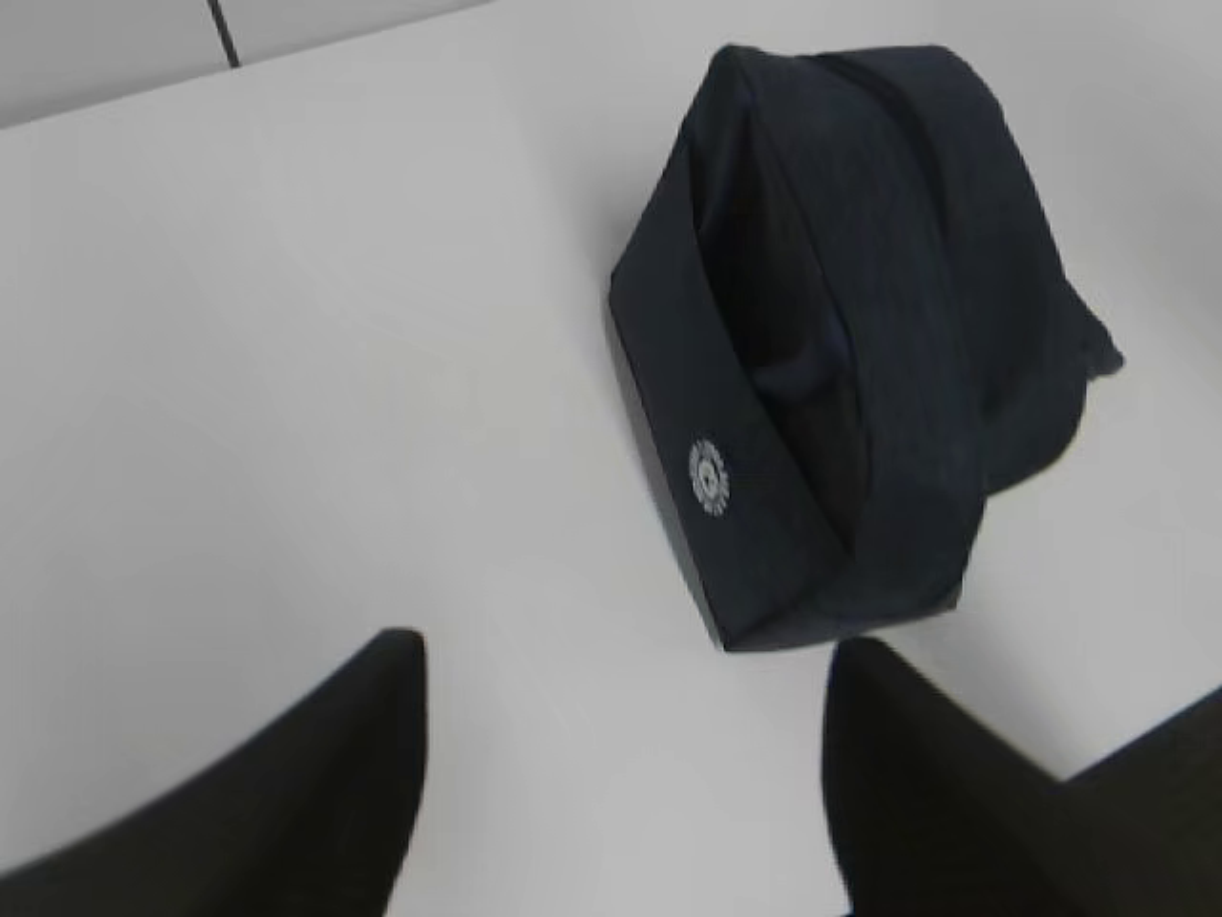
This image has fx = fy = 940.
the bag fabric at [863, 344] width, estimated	199 mm
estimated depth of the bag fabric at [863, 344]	310 mm
